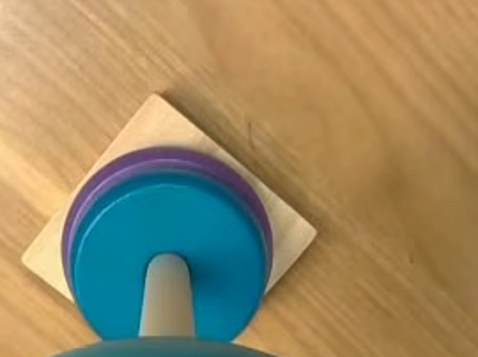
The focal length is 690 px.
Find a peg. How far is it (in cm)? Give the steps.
Location: (167, 299)
Opposite edges: (144, 295), (192, 295)
Size in pixels = 192 - 144 = 48 px
True size ≈ 1.3 cm
Depth = focal length · true size / size in pixels = 690 · 1.3 / 48 = 18.7 cm
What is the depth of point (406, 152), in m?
0.277
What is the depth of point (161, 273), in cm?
20.6
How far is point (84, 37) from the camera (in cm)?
26.5
